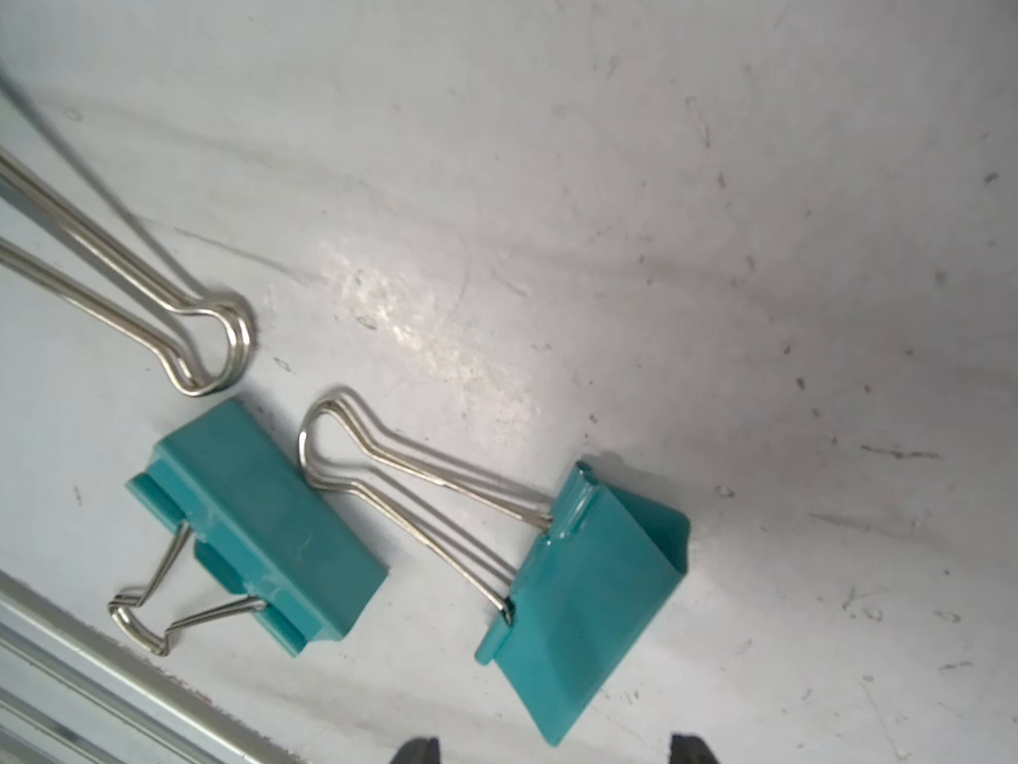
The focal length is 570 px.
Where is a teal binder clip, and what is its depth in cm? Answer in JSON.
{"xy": [605, 565], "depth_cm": 10.8}
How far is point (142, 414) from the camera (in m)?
0.128
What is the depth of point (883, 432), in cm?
10.2
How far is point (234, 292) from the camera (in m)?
0.112
